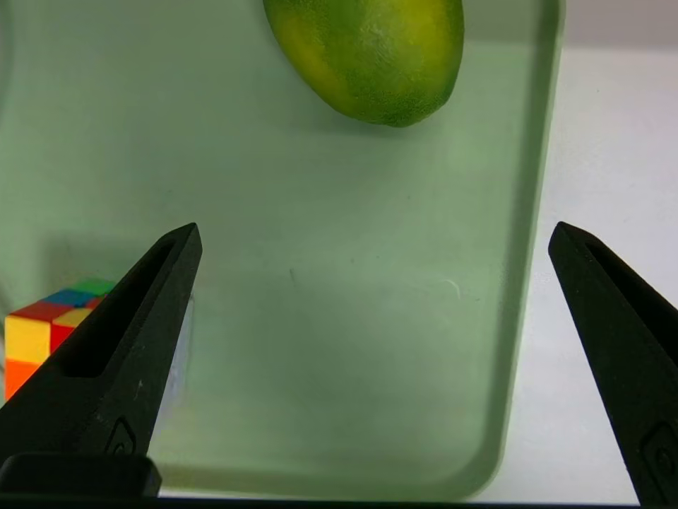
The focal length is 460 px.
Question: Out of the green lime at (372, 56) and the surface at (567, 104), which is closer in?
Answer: The green lime at (372, 56)

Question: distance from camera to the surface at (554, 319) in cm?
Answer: 22.6 cm

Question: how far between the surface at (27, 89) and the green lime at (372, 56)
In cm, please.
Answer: 16.8 cm

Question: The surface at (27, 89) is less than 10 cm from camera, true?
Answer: No

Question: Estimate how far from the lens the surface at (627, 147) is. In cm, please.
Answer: 21.0 cm

